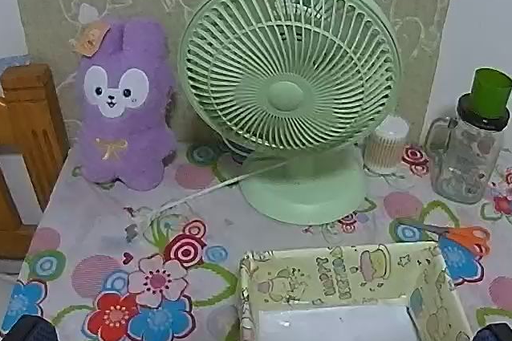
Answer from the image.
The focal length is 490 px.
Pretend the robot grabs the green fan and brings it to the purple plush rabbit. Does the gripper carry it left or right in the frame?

left

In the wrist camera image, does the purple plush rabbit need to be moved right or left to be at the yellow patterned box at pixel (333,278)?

right

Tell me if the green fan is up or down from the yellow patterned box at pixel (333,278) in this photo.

up

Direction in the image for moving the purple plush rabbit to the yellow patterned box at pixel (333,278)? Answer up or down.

down

